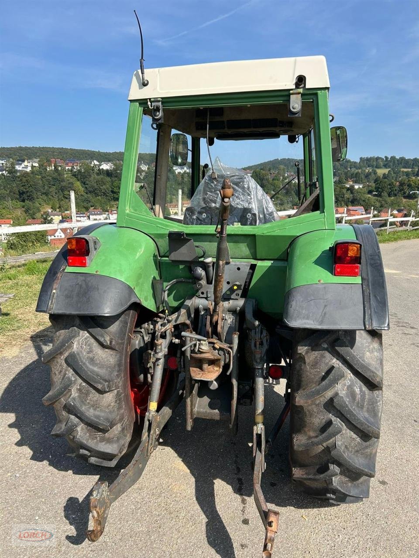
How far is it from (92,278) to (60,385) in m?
0.66

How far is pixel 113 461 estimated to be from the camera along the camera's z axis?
2.45m

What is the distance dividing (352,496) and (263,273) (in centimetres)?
141

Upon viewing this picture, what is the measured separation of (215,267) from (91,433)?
4.06 feet

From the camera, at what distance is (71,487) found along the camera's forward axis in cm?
257

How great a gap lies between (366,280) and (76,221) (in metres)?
11.1

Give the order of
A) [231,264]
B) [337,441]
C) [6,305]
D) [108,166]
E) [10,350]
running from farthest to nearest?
[108,166] → [6,305] → [10,350] → [231,264] → [337,441]

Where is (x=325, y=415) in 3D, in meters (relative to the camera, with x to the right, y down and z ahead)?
(0.63, 0.74, 2.14)

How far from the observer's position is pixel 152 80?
2785 mm

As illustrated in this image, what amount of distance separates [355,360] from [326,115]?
1.59 metres

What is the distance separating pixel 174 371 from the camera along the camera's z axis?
3113 mm

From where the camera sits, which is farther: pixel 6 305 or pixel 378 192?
pixel 378 192

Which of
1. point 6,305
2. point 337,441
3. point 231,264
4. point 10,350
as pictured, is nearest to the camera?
point 337,441

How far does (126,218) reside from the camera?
9.62 ft

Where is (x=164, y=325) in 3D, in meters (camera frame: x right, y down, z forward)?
(-0.29, 0.30, 2.55)

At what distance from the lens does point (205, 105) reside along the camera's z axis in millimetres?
2756

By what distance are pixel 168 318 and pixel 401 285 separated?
318 inches

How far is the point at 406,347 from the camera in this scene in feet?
17.4

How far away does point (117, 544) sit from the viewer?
84.6 inches

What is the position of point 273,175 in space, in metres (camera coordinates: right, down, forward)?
(0.56, -0.90, 3.45)

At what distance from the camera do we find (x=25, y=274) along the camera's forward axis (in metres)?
9.04

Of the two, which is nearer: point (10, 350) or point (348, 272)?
point (348, 272)

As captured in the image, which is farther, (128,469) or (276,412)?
(276,412)
